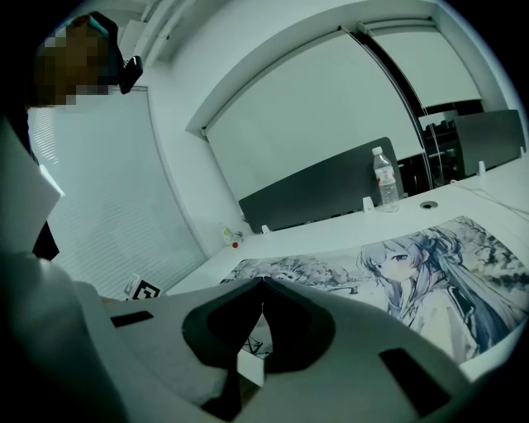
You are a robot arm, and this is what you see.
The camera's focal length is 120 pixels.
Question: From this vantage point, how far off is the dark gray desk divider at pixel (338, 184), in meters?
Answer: 0.455

